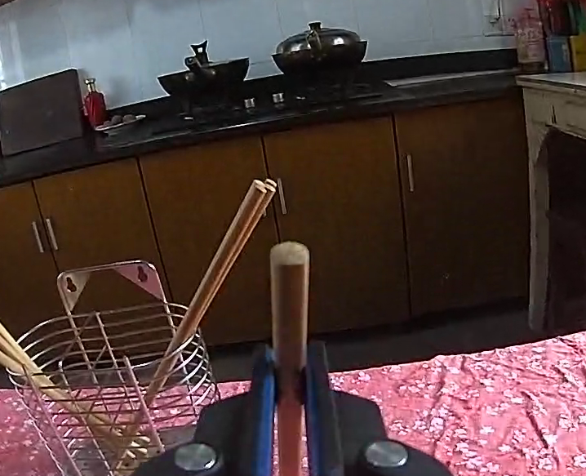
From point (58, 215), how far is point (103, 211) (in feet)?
0.541

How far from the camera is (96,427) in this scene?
1.126 feet

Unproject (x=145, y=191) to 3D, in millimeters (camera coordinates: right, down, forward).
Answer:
(-443, -140, 1464)

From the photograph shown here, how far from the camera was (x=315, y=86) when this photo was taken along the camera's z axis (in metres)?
1.632

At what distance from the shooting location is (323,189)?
145.7 centimetres

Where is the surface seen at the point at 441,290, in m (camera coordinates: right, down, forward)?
(0.483, 0.169, 1.575)

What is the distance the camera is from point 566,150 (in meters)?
1.343

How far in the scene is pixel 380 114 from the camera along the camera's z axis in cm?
138.0

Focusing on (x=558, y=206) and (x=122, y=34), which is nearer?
(x=558, y=206)

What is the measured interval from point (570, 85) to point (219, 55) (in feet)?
4.359

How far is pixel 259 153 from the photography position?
142.4 centimetres

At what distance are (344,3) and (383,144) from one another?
75.0 cm

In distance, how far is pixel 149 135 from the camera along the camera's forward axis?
152.3 cm

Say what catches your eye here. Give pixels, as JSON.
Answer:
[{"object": "holder", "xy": [120, 374]}]

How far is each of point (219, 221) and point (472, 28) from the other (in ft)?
4.155

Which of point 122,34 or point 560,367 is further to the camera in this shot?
point 122,34

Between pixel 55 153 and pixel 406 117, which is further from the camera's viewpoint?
pixel 55 153

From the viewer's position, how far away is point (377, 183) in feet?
4.747
